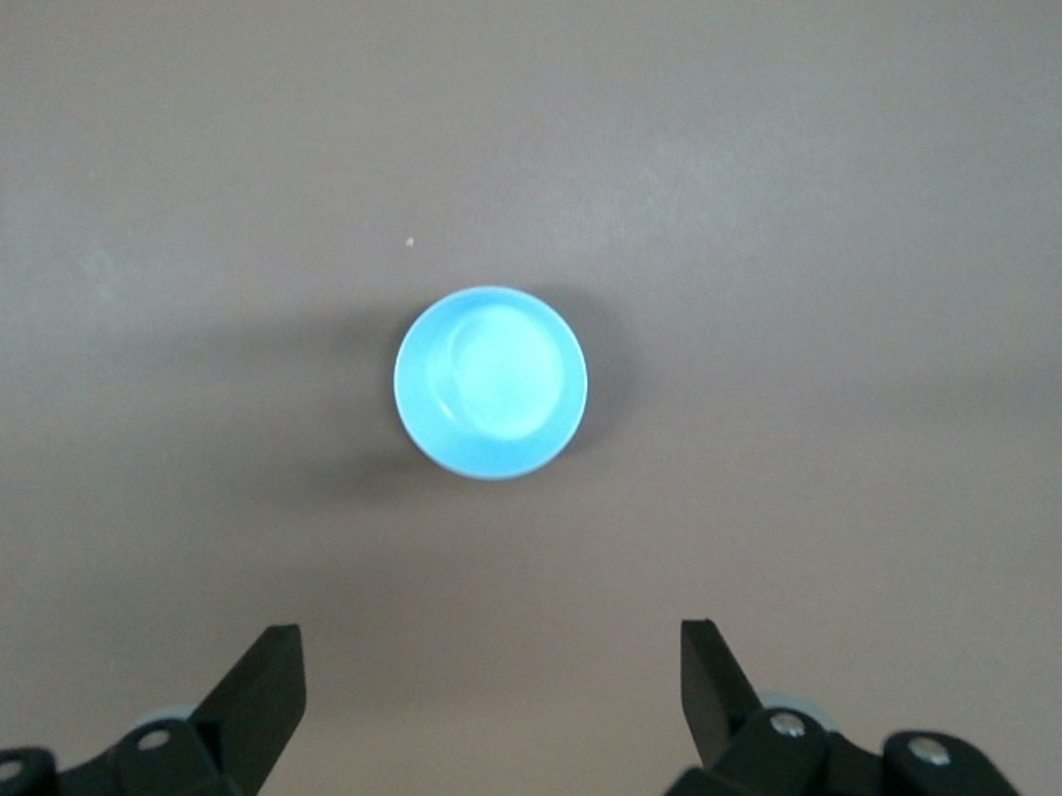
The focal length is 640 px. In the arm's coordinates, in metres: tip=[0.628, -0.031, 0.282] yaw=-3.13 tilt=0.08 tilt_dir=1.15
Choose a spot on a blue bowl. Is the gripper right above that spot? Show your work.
Blue bowl: at (488, 365)
Where the gripper would land: (529, 407)
Gap right in the picture ≈ -0.028 m
Gap up in the picture ≈ 0.029 m
Picture right, in the arm's axes = (cos(yaw), sin(yaw)) = (cos(-3.13), sin(-3.13)) = (-1.000, -0.012)
Picture up, in the arm's axes = (-sin(yaw), cos(yaw)) = (0.012, -1.000)
Move = gap right × picture right + gap up × picture up = -0.028 × (-1.000, -0.012) + 0.029 × (0.012, -1.000) = (0.028, -0.029) m
New position = tip + move = (0.628, -0.031) + (0.028, -0.029) = (0.656, -0.060) m
Distance to move = √(0.028² + (-0.029)²) = 0.040 m
Lined up (within 0.02 m)? 0.040 ≥ 0.02, so no
